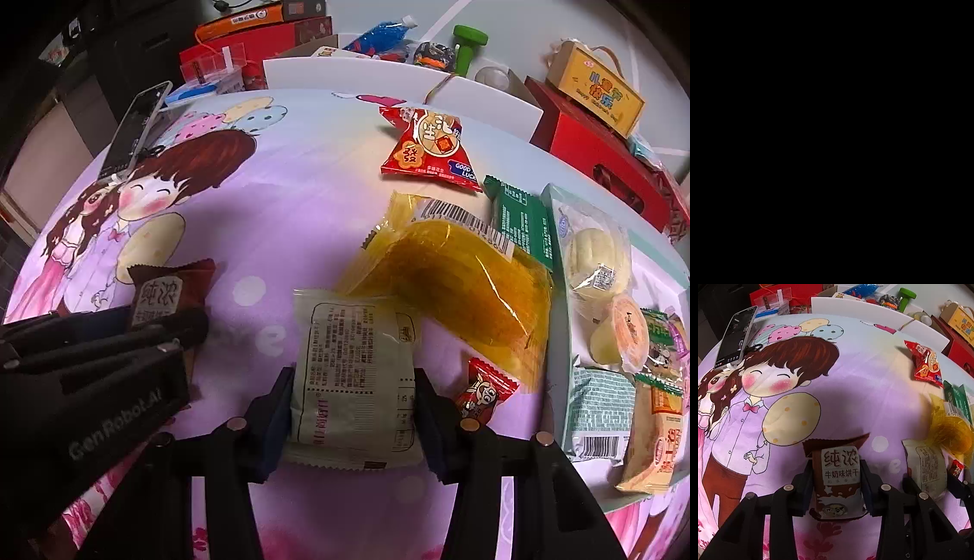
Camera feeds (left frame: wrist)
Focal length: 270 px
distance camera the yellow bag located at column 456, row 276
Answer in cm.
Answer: The depth is 10.2 centimetres.
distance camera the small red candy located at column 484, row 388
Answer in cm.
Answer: The depth is 10.5 centimetres.
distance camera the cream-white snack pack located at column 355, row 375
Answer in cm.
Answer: The depth is 10.6 centimetres.
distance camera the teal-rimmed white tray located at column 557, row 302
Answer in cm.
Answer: The depth is 12.4 centimetres.
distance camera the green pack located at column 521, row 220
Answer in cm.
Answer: The depth is 13.9 centimetres.
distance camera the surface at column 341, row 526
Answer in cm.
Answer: The depth is 9.2 centimetres.
